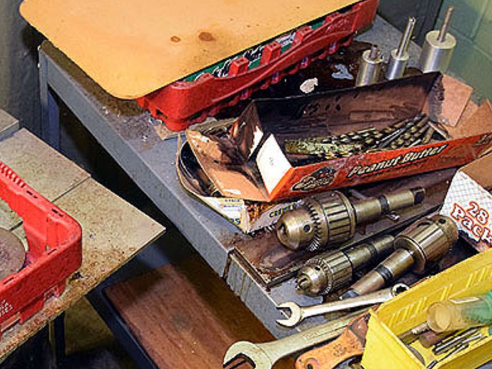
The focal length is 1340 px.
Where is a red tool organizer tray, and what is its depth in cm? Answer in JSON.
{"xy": [260, 77], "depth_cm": 193.7}
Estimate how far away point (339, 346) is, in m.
1.635
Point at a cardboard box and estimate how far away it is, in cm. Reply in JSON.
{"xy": [341, 112], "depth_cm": 190.4}
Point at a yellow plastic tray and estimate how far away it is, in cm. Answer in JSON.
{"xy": [414, 312], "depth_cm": 163.2}
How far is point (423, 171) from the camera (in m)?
1.855
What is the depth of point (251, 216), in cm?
178.4
